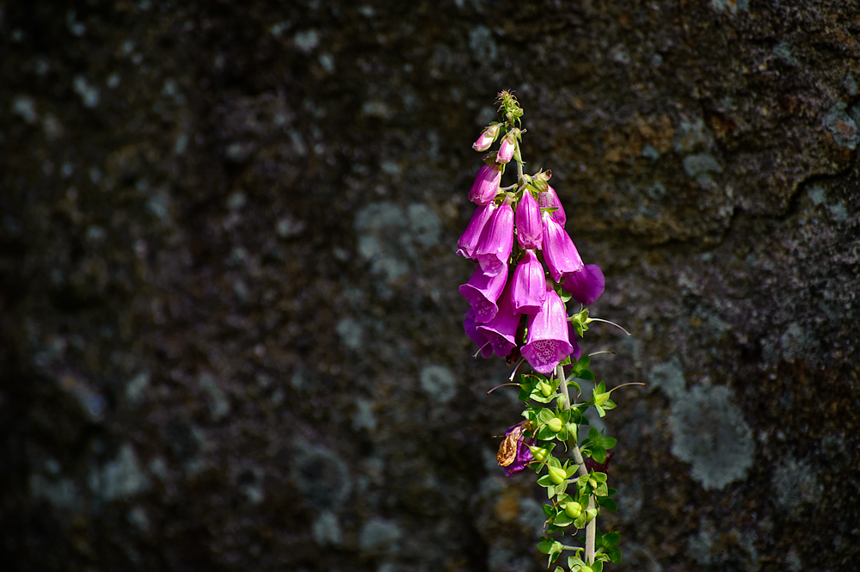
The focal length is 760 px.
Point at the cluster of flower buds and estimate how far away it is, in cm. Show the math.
Location: (521, 257)
Opposite edges: (500, 95), (537, 371)
Apparent span = sqrt((537 - 500)^2 + (371 - 95)^2) = 278 px
Real span: about 15.1 cm
Depth = focal length * real span / apparent span = 760 * 15.1 / 278 = 41.3 cm
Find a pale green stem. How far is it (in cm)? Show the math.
Location: (580, 470)
Opposite edges: (559, 365), (593, 562)
Apparent span = sqrt((593 - 559)^2 + (562 - 365)^2) = 200 px
Real span: about 11.0 cm
Depth = focal length * real span / apparent span = 760 * 11.0 / 200 = 41.8 cm
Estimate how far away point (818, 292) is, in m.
0.575
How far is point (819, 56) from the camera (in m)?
0.554
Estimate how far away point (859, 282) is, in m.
0.564
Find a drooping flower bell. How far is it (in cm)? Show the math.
Location: (548, 335)
Opposite edges: (543, 373), (554, 290)
Apparent span = sqrt((554 - 543)^2 + (373 - 290)^2) = 84 px
Real span: about 4.4 cm
Depth = focal length * real span / apparent span = 760 * 4.4 / 84 = 39.8 cm
